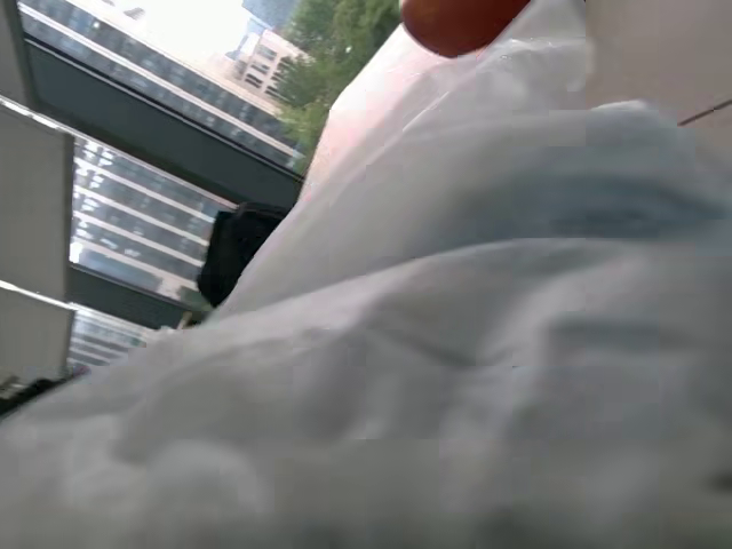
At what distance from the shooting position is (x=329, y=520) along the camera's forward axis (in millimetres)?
63

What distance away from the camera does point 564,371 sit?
0.232 ft

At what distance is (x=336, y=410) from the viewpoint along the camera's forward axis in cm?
6.5

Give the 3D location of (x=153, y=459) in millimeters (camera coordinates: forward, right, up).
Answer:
(72, -33, -30)

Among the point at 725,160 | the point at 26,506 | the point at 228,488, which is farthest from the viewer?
the point at 725,160

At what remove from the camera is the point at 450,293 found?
0.076m

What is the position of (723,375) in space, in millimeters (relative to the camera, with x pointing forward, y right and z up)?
(75, 61, -17)

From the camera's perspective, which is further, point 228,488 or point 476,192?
point 476,192

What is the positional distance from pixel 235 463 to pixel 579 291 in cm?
6.4

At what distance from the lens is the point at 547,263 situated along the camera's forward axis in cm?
8.4

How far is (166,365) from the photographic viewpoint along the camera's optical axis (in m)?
0.089

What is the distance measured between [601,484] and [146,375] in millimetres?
84

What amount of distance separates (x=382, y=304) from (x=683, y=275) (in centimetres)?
5.9

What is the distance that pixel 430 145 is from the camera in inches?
4.26

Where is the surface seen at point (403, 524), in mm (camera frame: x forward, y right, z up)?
(62, 6, -35)

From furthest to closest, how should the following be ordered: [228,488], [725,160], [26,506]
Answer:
1. [725,160]
2. [26,506]
3. [228,488]

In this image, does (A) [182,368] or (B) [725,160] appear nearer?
(A) [182,368]

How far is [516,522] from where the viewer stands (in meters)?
0.062

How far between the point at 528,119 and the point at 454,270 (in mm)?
44

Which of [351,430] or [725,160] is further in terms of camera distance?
[725,160]

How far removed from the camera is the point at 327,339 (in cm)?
7.5

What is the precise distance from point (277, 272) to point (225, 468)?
7.1cm

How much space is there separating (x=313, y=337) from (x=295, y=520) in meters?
0.028
